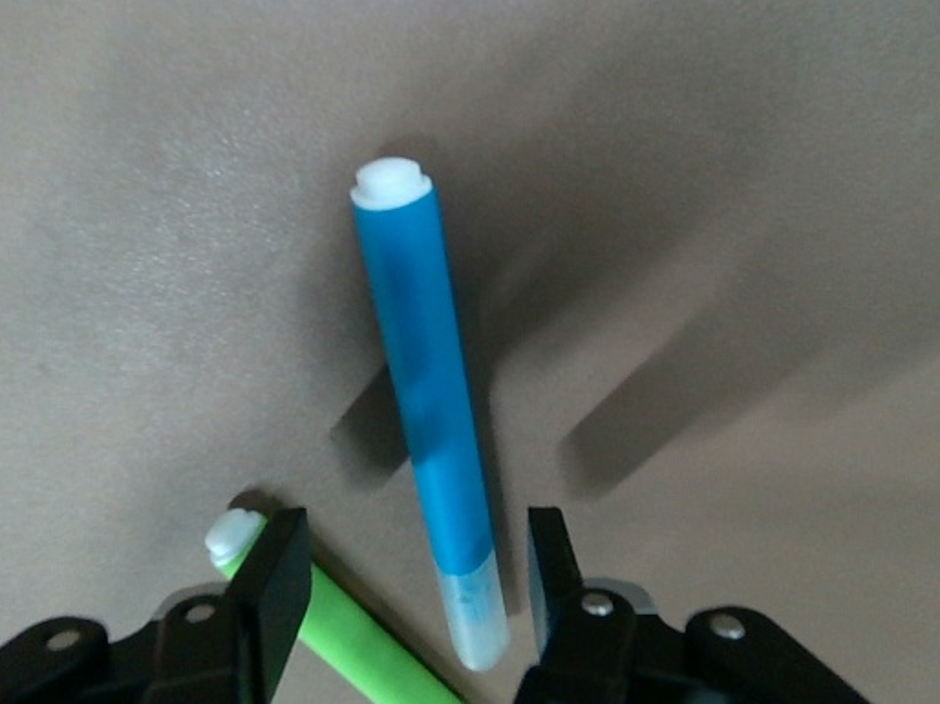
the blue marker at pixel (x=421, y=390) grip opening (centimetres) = 1.5
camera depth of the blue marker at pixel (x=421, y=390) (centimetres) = 13.8
